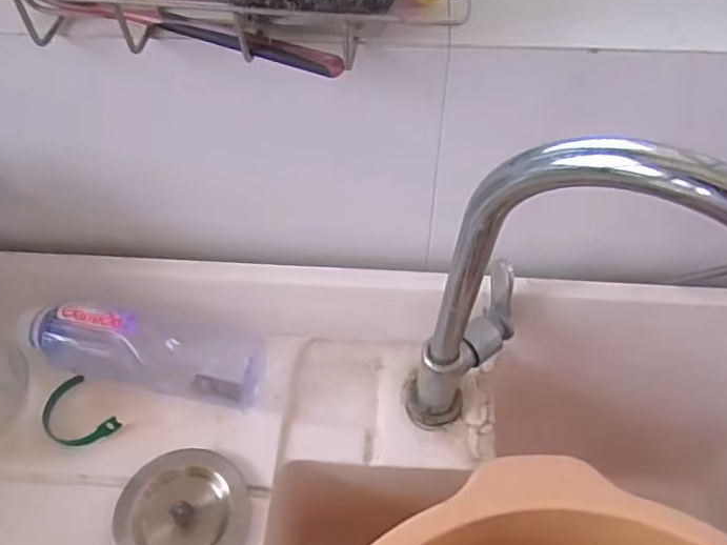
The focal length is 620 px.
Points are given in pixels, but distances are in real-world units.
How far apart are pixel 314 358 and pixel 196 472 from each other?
0.128 metres

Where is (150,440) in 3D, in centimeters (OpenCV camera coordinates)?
(-15.5, 12.3, 45.8)

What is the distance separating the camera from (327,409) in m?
0.472

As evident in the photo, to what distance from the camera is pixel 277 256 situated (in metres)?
0.578

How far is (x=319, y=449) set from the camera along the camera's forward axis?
0.451 m

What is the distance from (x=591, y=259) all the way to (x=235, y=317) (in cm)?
28.2

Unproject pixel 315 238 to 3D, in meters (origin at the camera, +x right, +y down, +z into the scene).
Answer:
(-0.045, -0.032, 0.578)

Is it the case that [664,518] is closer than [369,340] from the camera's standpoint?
Yes

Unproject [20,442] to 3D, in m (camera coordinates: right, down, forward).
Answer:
(-0.245, 0.121, 0.446)

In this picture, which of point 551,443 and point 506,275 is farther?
point 551,443

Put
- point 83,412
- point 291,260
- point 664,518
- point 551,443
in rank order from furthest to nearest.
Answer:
point 551,443, point 291,260, point 83,412, point 664,518

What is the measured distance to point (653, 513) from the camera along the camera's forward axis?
409 millimetres

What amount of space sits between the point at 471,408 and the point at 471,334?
7.0cm

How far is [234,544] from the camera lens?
407mm

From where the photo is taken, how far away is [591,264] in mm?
473

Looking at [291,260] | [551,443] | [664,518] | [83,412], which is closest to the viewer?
[664,518]

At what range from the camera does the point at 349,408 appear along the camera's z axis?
474 mm

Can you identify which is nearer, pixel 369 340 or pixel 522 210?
pixel 522 210

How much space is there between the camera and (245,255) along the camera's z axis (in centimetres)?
57.2

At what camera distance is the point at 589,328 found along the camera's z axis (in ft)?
2.178

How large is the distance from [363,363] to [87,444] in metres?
0.211

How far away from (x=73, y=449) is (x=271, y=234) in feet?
0.793

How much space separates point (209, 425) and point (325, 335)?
114 mm
